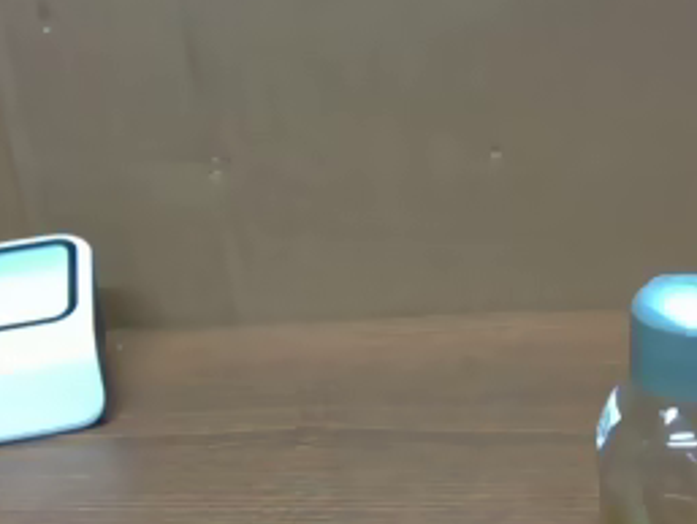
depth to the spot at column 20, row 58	61 centimeters.
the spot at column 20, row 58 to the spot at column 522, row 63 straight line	34 centimeters.
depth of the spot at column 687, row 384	22 centimeters.
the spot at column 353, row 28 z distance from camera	57 centimeters.
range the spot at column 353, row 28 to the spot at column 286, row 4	5 centimeters.
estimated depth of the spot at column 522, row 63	56 centimeters.
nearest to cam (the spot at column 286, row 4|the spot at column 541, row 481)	The spot at column 541, row 481.
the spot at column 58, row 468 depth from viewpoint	48 centimeters.
